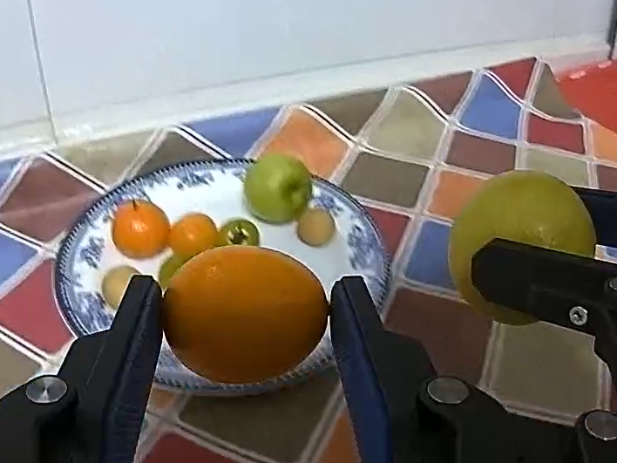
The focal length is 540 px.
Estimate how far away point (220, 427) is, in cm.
24.8
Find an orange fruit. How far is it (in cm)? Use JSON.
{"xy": [244, 310], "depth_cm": 10.7}
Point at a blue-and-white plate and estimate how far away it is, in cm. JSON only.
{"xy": [206, 185], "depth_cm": 42.0}
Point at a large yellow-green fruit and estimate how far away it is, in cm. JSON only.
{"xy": [535, 208], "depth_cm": 13.9}
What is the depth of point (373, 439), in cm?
7.5
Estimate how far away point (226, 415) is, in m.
0.254
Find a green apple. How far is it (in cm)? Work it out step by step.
Location: (278, 185)
Edges: (278, 153), (278, 223)
Size in pixels = 223 − 153 = 70 px
Actual size ≈ 4.9 cm
Distance from the camera = focal length × actual size / size in pixels = 540 × 4.9 / 70 = 37.8 cm
